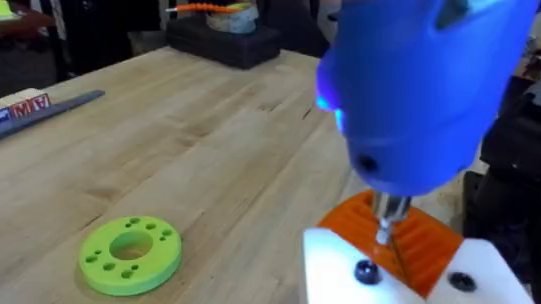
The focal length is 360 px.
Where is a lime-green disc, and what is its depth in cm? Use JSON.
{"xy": [132, 249], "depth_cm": 35.7}
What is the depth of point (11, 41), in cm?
299.5
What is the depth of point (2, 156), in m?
0.460
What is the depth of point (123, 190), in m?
0.435
